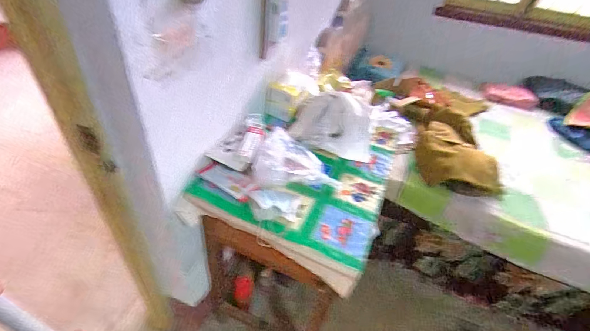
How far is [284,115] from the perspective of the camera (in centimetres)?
102.5

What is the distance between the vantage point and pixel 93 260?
1.35 m

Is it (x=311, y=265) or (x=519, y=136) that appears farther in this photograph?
(x=519, y=136)

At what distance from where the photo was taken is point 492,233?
1123 millimetres

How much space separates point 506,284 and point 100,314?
1.72 meters

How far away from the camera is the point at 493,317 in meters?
1.30

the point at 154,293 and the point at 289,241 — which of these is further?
the point at 154,293

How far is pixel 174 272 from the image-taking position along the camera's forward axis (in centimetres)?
97.6

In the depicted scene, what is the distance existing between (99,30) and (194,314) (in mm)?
1117

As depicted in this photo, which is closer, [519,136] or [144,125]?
[144,125]

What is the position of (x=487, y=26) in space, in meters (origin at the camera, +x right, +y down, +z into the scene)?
(0.989, -0.716, 1.490)

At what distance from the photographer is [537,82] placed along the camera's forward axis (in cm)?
166.3

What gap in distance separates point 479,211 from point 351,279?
0.78 m

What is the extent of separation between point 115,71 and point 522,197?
54.40 inches

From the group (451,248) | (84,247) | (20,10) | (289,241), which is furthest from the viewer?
(84,247)

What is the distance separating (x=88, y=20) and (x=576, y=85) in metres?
2.16

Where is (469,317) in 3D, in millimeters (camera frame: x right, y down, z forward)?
(786, 687, 1310)

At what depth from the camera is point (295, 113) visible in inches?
39.82

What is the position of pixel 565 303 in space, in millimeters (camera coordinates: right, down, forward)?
(1058, 543, 1137)

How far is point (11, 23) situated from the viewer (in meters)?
0.44

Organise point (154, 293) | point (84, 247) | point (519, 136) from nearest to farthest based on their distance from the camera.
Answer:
point (154, 293) < point (84, 247) < point (519, 136)

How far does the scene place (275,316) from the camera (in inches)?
48.25

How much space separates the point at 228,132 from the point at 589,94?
1.94m
